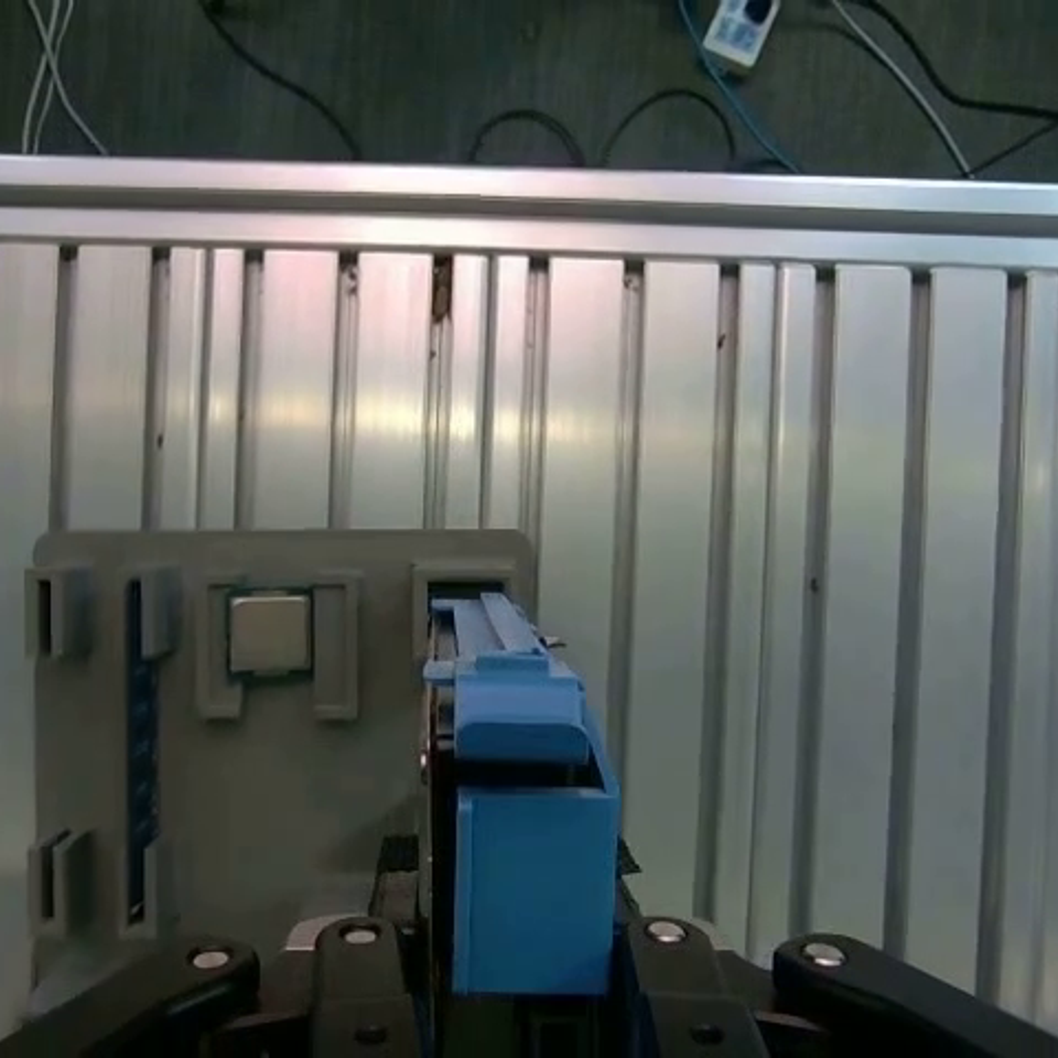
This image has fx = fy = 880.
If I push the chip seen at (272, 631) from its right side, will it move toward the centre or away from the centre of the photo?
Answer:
Away from the centre
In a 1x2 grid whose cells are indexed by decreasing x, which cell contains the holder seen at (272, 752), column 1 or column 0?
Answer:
Column 1
